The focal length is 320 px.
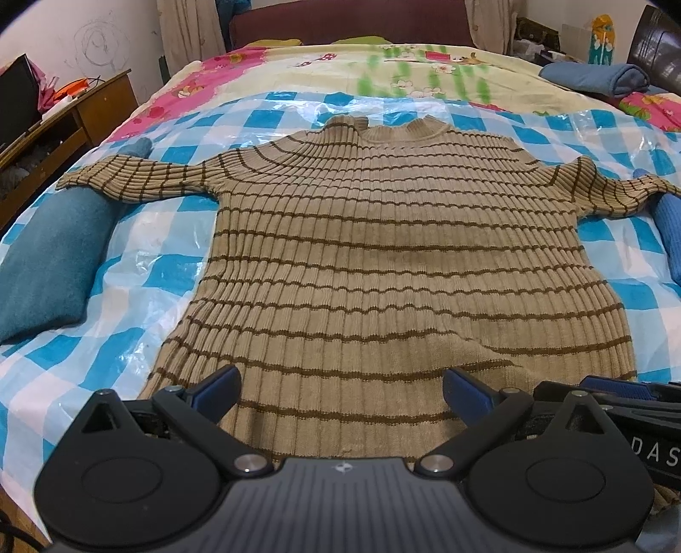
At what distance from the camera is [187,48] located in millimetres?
1491

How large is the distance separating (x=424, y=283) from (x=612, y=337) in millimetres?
159

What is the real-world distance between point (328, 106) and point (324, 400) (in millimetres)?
494

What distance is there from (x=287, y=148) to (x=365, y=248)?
0.209 m

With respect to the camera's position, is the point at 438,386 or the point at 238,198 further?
the point at 238,198

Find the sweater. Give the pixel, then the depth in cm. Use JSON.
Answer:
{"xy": [383, 264], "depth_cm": 26.1}

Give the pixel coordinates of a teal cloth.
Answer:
(47, 272)

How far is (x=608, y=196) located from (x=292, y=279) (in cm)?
40.0

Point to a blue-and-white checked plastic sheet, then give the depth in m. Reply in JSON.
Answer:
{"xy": [149, 272], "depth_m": 0.264}

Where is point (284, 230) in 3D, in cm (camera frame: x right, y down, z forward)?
(-5.3, -5.7, 27.6)

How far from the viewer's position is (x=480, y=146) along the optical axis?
1.183 ft

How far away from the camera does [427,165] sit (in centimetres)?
33.9

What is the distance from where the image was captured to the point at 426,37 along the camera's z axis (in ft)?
4.752

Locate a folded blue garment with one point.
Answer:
[596,79]

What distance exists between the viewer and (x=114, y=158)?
324 mm

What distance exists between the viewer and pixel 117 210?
320mm

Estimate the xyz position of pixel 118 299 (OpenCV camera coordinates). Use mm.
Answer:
(-206, 5, 236)

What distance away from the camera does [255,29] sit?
1.532 m

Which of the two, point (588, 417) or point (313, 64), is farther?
point (313, 64)

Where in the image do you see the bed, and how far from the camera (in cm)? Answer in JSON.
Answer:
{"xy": [298, 55], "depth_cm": 86.9}

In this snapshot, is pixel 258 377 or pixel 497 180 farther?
pixel 497 180

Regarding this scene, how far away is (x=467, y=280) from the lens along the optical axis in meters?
0.236
